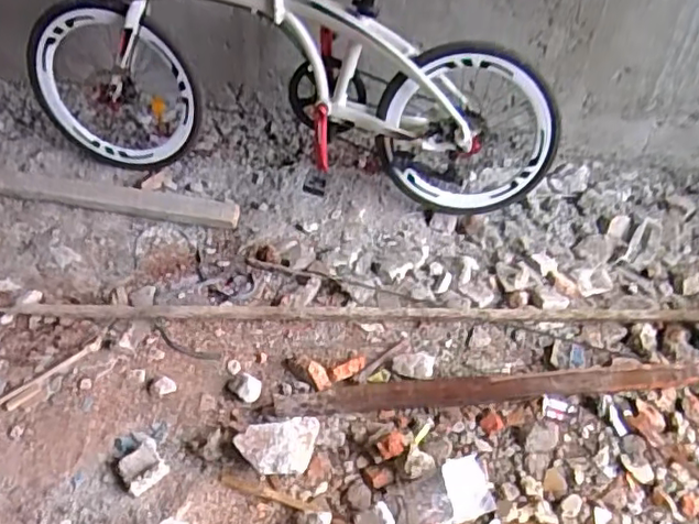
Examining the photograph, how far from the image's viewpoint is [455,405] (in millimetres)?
1437

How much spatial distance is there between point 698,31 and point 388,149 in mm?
970

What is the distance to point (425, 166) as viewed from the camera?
196.9 centimetres

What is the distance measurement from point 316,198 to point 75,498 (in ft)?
3.479

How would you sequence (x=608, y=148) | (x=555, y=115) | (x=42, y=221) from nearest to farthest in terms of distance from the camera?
(x=555, y=115)
(x=42, y=221)
(x=608, y=148)

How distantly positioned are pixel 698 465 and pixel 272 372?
0.984m

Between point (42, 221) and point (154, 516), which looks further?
point (42, 221)

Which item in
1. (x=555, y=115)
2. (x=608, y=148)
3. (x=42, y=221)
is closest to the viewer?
(x=555, y=115)

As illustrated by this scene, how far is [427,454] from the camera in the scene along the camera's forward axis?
1.329 metres

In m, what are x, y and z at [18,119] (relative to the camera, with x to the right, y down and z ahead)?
(-1.145, -0.487, 2.301)

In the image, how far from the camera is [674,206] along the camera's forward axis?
2026 millimetres

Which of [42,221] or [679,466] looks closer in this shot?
[679,466]

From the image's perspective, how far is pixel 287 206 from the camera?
6.585 ft

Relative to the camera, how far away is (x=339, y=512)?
4.182 feet

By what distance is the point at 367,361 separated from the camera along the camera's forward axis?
1.546 meters

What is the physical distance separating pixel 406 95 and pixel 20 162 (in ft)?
4.177

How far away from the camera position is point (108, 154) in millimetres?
2099

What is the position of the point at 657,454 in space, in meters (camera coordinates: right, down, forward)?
(0.680, 0.424, 1.368)

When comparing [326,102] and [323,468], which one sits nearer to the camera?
[323,468]

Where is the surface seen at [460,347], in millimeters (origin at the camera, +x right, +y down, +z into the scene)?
(278, 214, 1582)

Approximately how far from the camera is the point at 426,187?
6.445ft

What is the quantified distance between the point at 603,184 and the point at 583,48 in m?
0.424

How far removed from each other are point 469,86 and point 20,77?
1.586m
